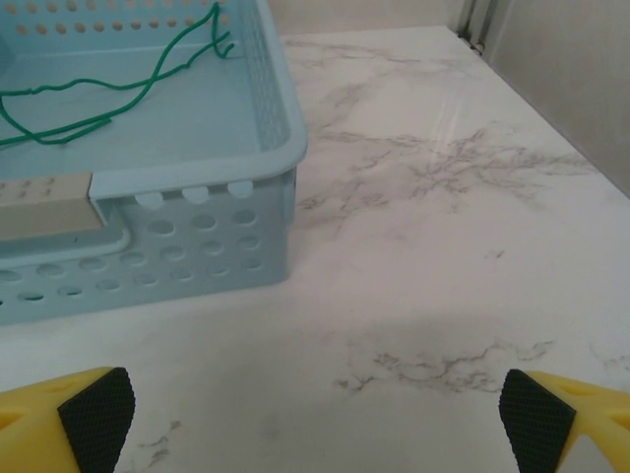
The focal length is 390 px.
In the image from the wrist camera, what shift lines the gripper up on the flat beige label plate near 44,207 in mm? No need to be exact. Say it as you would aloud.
Left: seventy-five millimetres; up: thirty-four millimetres.

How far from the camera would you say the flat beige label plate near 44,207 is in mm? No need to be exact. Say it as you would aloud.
One hundred six millimetres.

